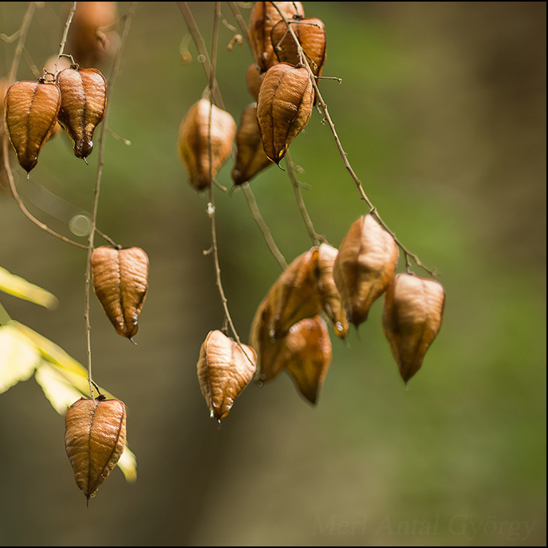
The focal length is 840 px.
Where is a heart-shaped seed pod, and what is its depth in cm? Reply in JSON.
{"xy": [95, 440], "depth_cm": 34.0}
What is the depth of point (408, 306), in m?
0.351
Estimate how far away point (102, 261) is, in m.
0.369
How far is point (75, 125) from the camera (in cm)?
34.2
